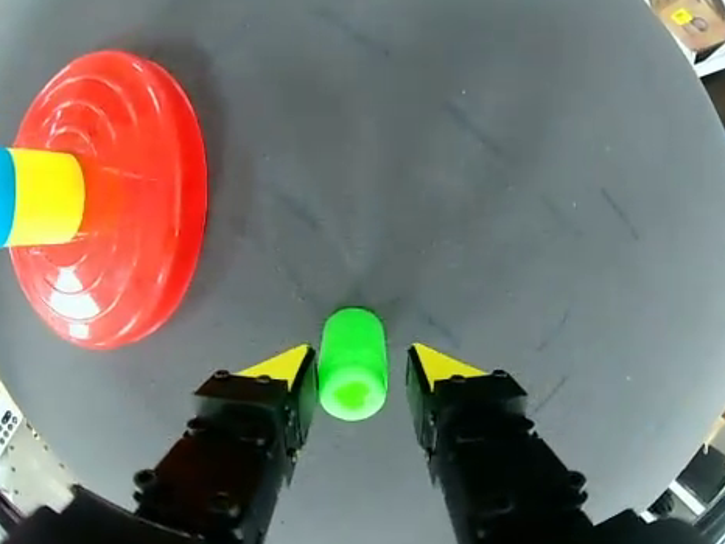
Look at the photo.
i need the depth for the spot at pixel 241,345 Estimated at 15.6 centimeters.
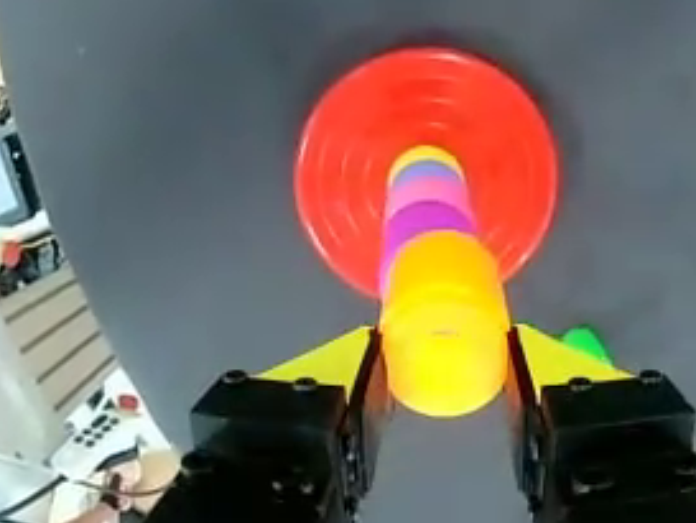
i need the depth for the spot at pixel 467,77 Estimated at 30.4 centimeters.
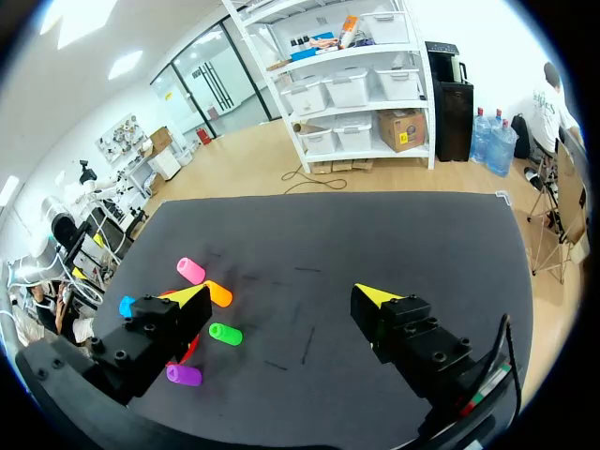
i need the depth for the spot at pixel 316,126 Estimated at 144.0 centimeters.
